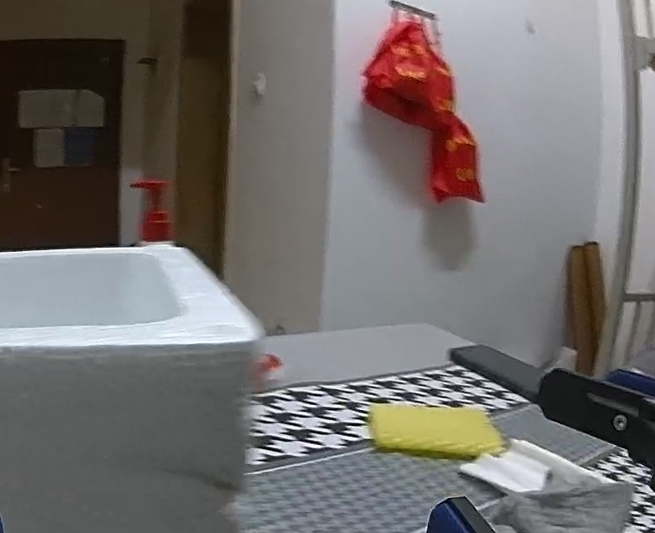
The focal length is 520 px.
> Would you say pixel x=124, y=225 sits under 200 centimetres away from the camera? Write 1 for yes and 0 for no.
0
> Please verify whether the lens is less than 280 centimetres from pixel x=291, y=146. Write 1 for yes and 0 for no.
1
> Which is farther from the spot the photo was taken from, pixel x=102, y=233 or pixel x=420, y=163?
Pixel x=102, y=233
> Using depth, how far is pixel x=291, y=146 from pixel x=124, y=225? Give it in cm. Roughly is fine. Say it as you would aloud.
Two hundred forty-two centimetres
> Depth ordering question: pixel x=86, y=123 in front of pixel x=487, y=141 relative to the camera? Write 1 for yes and 0 for no.
0
> Give me the depth of pixel x=565, y=360. Give it in cm. Roughly is fine. Say it as you would aloud.
Two hundred seventeen centimetres
